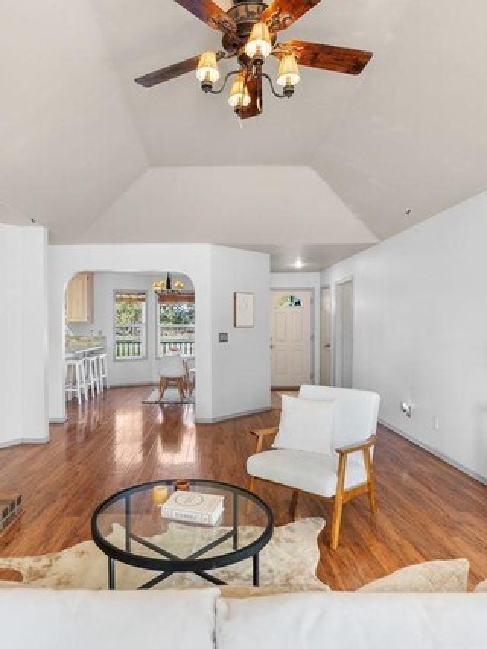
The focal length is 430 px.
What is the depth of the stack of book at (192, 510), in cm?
205.5
